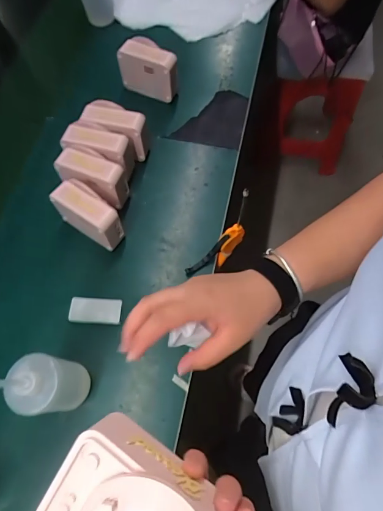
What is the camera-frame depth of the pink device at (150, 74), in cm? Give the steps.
Edges: (147, 38), (147, 96)
Real size across the line of sight ~ 13.3 cm
Size in pixels = 96 - 38 = 58 px
Focal length ~ 350 px
Distance from the camera = focal length * real size / size in pixels = 350 * 13.3 / 58 = 80.3 cm
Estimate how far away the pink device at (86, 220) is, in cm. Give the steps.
Edges: (56, 187), (120, 241)
Real size across the line of sight ~ 15.7 cm
Size in pixels = sqrt((120 - 56)**2 + (241 - 187)**2) = 84 px
Distance from the camera = focal length * real size / size in pixels = 350 * 15.7 / 84 = 65.4 cm
